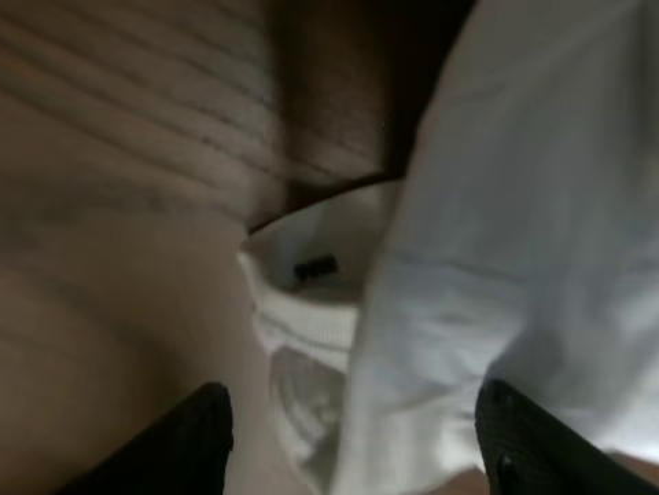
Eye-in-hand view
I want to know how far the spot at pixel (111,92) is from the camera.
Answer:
It's 99 millimetres away.
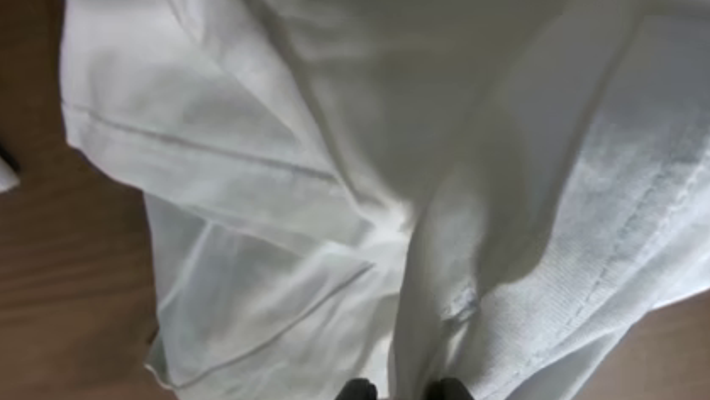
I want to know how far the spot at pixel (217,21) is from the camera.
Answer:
It's 146 millimetres away.
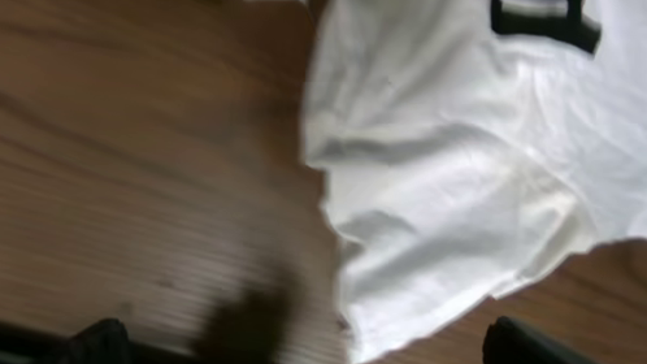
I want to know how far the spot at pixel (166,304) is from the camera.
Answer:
It's 281 millimetres away.
